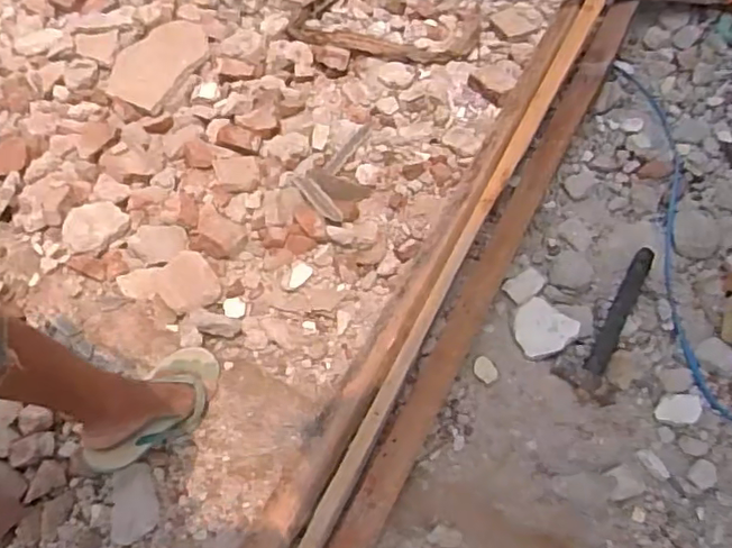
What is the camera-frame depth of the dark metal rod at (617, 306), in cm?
107.7
